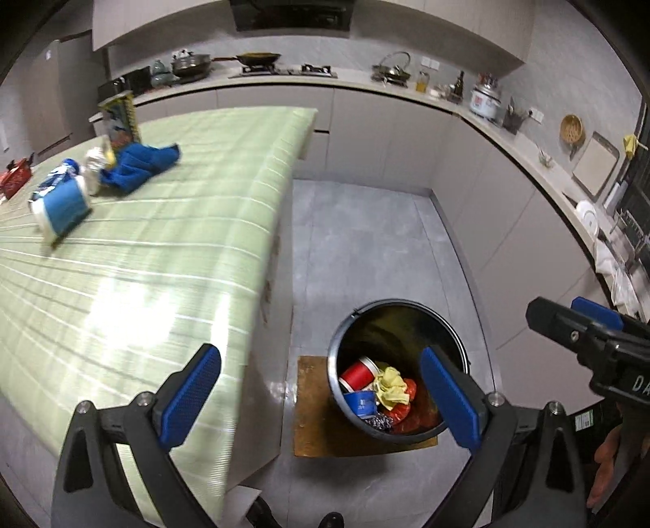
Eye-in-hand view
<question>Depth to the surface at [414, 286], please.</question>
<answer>It's roughly 1.294 meters from the lens.</answer>
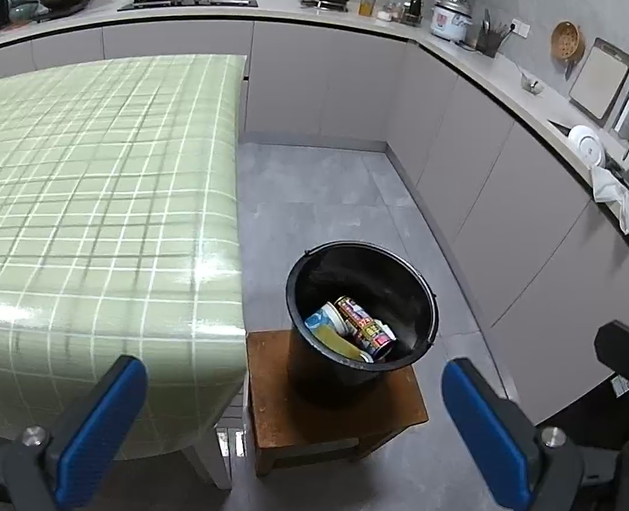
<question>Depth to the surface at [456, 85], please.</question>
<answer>It's roughly 1.394 meters from the lens.</answer>
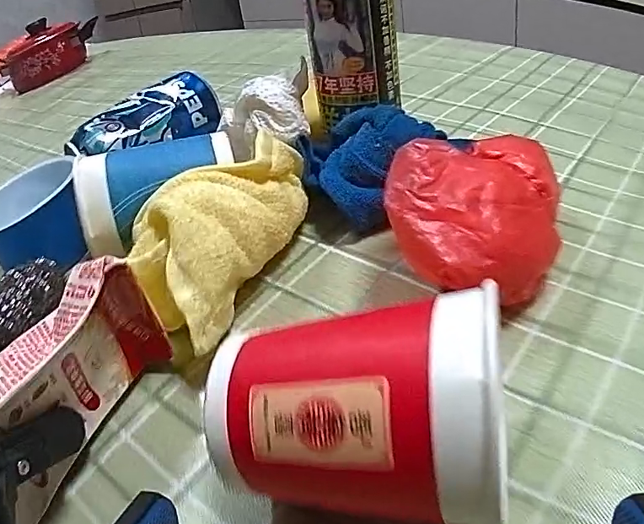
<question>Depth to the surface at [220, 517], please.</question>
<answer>It's roughly 0.159 meters from the lens.</answer>
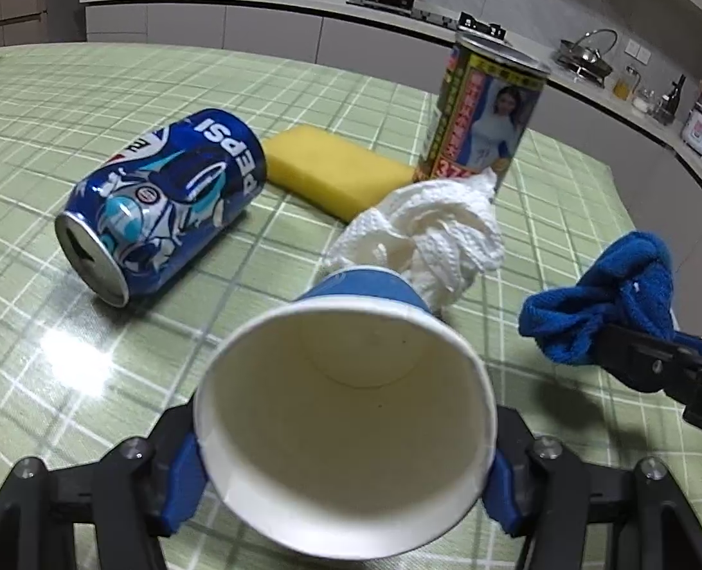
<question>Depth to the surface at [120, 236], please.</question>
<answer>It's roughly 0.134 meters from the lens.</answer>
